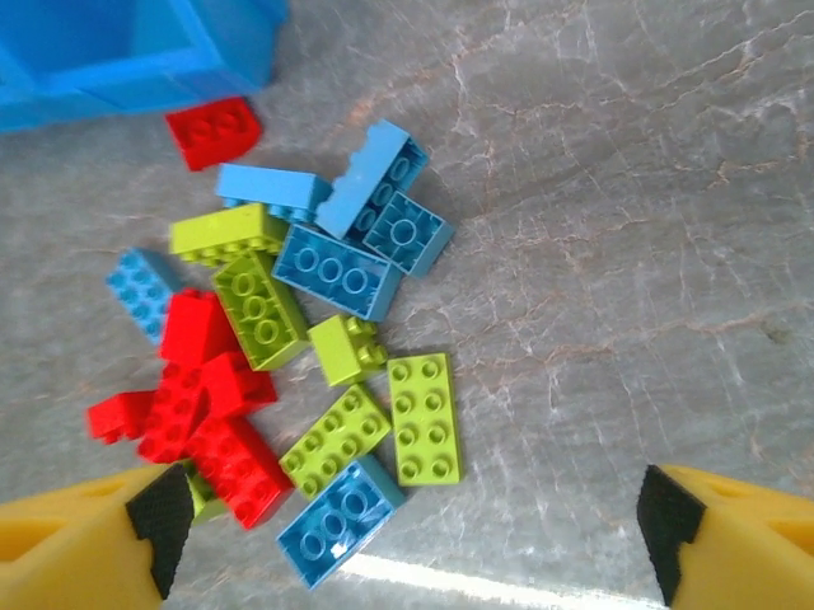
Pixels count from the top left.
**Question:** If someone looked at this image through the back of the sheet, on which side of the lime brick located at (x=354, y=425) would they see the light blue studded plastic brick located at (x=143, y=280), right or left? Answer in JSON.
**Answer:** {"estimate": "right"}

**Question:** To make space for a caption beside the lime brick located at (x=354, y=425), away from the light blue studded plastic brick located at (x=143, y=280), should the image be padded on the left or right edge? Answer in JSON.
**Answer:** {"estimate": "right"}

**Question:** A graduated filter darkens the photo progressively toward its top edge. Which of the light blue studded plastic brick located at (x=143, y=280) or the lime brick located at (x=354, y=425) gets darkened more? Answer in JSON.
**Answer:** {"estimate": "the light blue studded plastic brick"}

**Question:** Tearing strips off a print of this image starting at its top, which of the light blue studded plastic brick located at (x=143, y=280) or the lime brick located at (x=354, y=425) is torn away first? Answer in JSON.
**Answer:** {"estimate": "the light blue studded plastic brick"}

